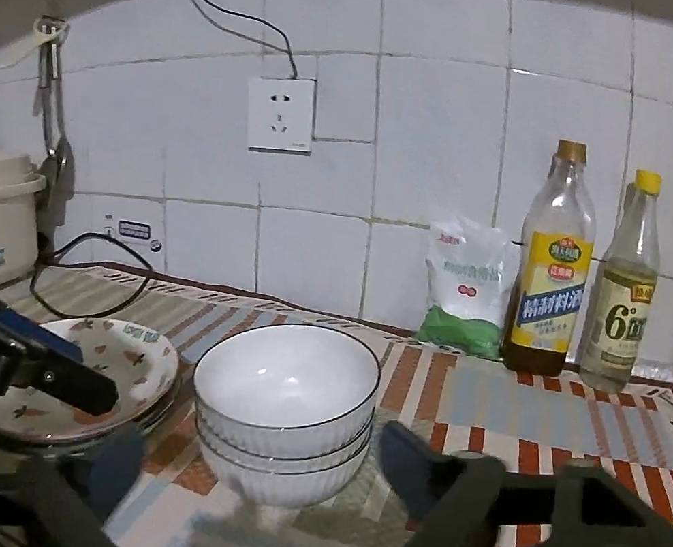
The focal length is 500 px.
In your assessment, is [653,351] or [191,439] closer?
[191,439]

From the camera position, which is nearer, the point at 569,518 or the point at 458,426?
the point at 569,518

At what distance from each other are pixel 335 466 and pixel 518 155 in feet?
1.40

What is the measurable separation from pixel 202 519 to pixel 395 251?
41.4 cm

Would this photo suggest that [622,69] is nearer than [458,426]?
No

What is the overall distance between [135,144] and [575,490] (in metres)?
0.74

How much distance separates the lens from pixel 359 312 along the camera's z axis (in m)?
0.67

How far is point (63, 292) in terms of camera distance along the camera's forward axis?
65.6 cm

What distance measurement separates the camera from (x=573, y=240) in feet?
1.66

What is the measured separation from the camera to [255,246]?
688mm

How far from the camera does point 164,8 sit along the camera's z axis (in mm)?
619

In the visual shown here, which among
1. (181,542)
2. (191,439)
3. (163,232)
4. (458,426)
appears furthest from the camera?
(163,232)

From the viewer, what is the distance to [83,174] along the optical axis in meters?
0.74

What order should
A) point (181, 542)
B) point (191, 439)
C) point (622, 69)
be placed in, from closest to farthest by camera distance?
point (181, 542), point (191, 439), point (622, 69)

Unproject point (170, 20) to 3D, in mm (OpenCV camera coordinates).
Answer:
(-219, -363, 624)

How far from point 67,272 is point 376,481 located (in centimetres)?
60.9

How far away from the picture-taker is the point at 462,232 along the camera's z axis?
23.42 inches

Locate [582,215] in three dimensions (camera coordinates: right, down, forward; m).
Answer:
(0.267, -0.066, 0.501)

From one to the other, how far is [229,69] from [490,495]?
2.122 ft

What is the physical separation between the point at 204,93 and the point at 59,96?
0.28m

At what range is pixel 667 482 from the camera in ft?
1.21

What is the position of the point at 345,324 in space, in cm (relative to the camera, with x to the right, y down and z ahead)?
(1.1, 6.3, 63.2)

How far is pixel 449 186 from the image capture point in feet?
1.94
